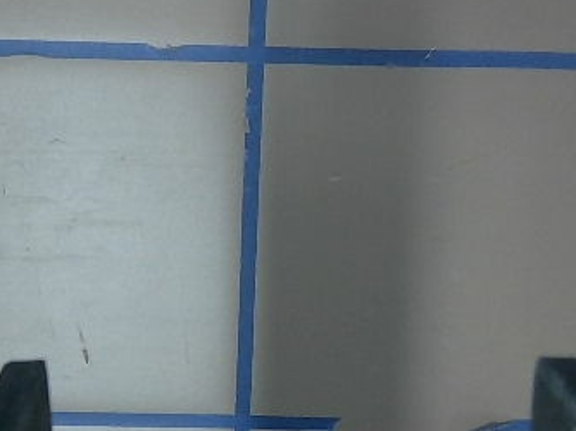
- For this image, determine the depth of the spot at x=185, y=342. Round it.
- Roughly 0.51 m.
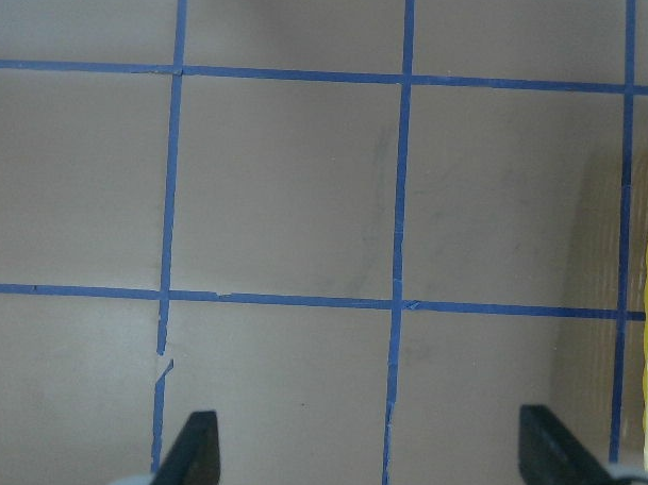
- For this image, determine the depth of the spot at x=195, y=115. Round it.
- Roughly 0.52 m.
